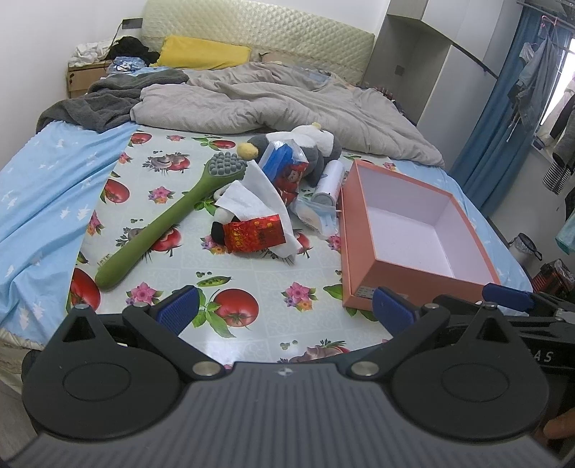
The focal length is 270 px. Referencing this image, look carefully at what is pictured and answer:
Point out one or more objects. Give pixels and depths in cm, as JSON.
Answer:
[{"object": "rumpled grey duvet", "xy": [288, 97], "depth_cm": 89.0}, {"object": "white tissue sheet", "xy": [251, 202], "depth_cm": 49.0}, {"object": "floral mat", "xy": [230, 273], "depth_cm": 44.0}, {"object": "white cylinder", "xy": [327, 184], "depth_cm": 63.4}]

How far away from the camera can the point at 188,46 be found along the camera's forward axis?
146.1 cm

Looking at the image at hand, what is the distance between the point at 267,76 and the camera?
1056 mm

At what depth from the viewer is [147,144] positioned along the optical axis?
65.3 cm

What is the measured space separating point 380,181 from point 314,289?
0.350m

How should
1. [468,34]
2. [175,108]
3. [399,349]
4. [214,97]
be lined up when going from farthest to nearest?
[468,34] → [214,97] → [175,108] → [399,349]

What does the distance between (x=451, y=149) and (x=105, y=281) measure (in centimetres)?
275.4

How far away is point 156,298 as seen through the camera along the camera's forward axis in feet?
1.190

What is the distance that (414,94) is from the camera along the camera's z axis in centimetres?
192.2

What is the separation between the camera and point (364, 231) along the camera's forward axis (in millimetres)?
439

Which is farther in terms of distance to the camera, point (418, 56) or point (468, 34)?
point (418, 56)

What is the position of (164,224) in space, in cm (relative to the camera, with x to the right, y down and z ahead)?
(-22.1, -0.5, 45.4)

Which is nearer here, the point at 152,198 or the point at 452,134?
the point at 152,198

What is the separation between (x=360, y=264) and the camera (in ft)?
1.374

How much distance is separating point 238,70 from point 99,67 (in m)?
1.068

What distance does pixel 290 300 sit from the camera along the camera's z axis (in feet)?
1.400

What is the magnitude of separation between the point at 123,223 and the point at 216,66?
58.58 inches

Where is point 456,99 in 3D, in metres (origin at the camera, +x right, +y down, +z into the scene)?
(1.459, -1.087, 1.782)
